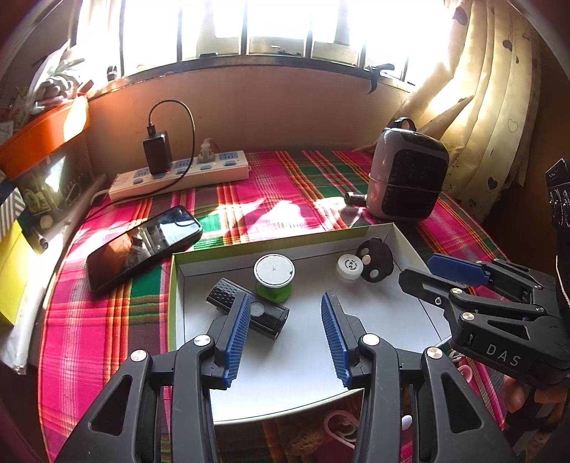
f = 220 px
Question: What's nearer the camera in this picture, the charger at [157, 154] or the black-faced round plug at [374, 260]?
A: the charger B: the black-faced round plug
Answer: B: the black-faced round plug

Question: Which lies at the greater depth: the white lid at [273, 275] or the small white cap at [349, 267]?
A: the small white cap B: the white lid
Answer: A: the small white cap

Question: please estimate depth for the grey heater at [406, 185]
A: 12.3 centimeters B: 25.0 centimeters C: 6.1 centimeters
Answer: B: 25.0 centimeters

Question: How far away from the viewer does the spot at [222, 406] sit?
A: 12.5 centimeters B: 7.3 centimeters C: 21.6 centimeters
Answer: A: 12.5 centimeters

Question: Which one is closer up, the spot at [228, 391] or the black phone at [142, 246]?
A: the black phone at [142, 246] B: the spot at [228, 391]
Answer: B: the spot at [228, 391]

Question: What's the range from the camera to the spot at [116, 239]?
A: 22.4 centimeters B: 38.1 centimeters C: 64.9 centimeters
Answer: A: 22.4 centimeters

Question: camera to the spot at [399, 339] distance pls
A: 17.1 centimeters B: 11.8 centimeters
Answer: A: 17.1 centimeters

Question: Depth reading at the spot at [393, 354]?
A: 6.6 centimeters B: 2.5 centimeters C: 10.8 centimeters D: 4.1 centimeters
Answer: A: 6.6 centimeters

